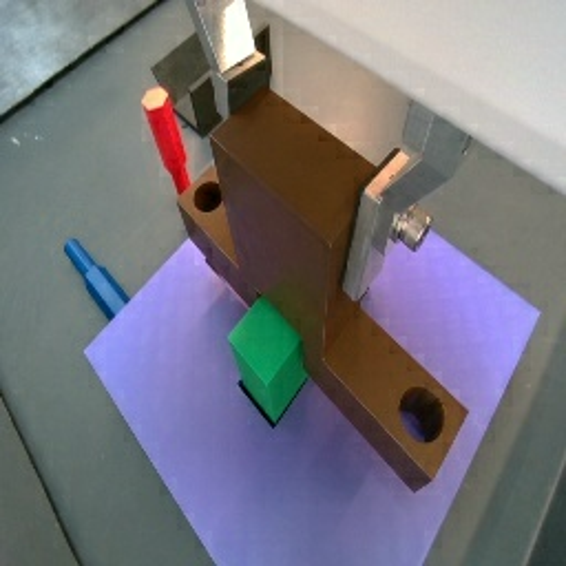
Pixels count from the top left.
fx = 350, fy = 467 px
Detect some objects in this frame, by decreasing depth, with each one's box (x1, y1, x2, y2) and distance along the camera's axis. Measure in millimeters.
blue plastic peg: [64, 239, 128, 318], 313 mm
red plastic peg: [142, 86, 190, 195], 281 mm
purple square sheet: [86, 234, 539, 566], 204 mm
green block: [228, 298, 305, 422], 180 mm

